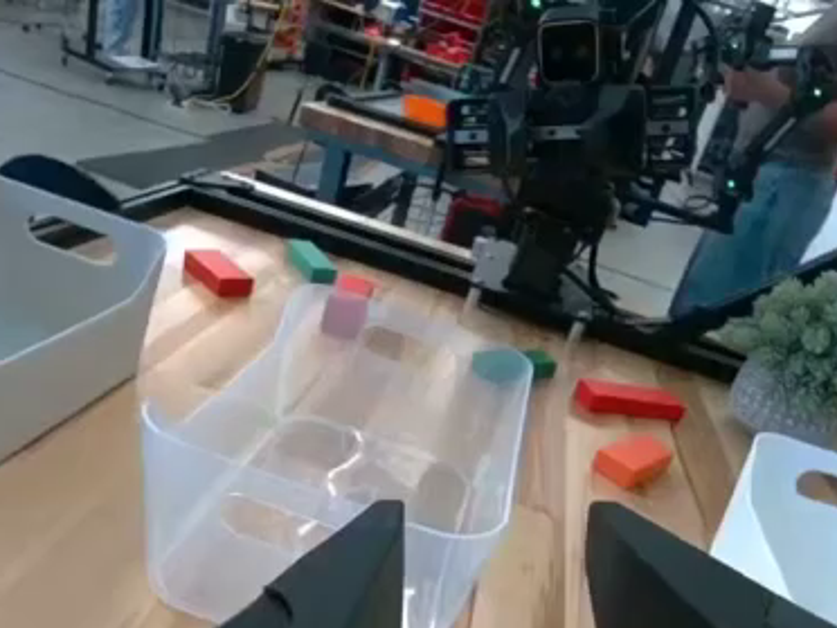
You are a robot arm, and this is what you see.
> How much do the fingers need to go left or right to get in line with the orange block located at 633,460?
11.6 cm to the right
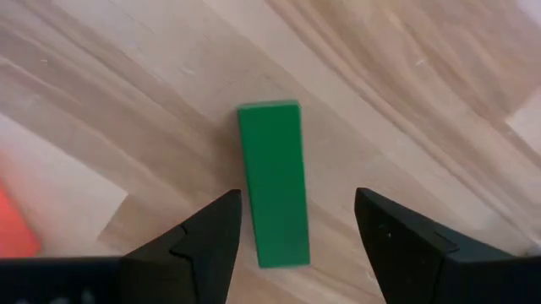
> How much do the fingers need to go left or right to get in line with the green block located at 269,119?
1.3 cm to the left
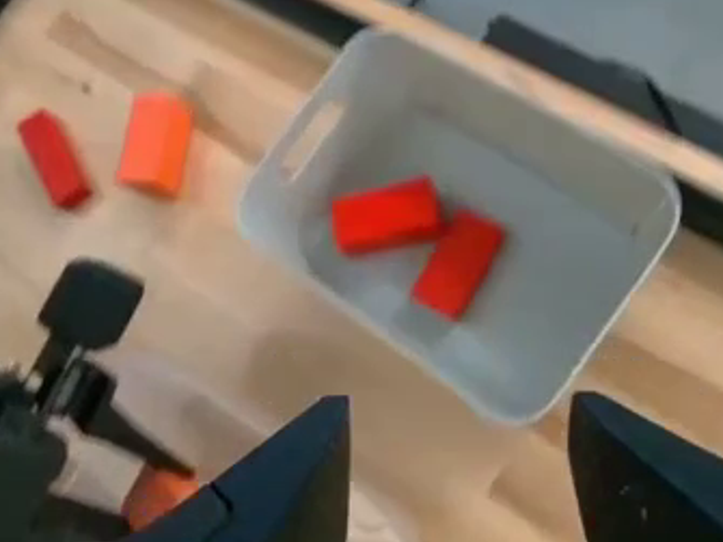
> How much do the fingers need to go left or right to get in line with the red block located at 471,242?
2.9 cm to the right
